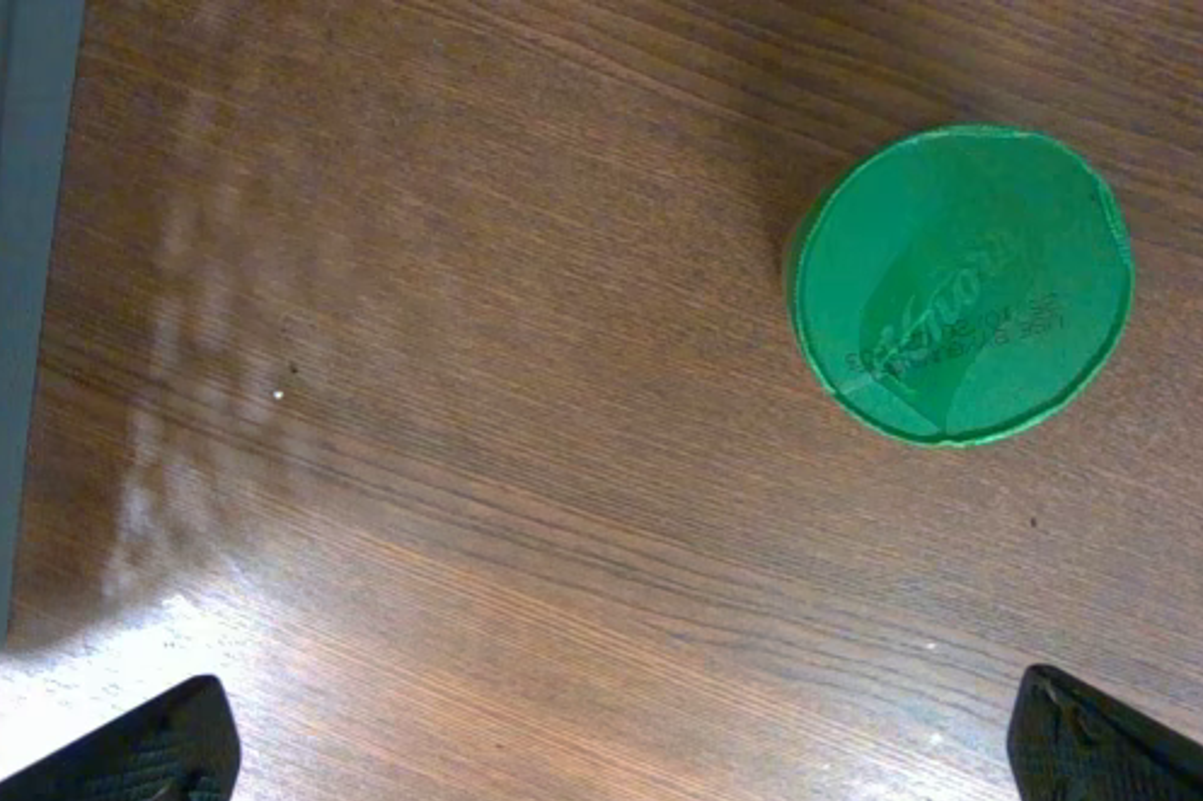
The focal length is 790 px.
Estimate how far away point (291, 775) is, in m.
0.330
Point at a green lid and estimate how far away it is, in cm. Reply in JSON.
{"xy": [957, 279], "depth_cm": 15.8}
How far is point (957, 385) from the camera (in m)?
0.163
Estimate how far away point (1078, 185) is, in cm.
14.9
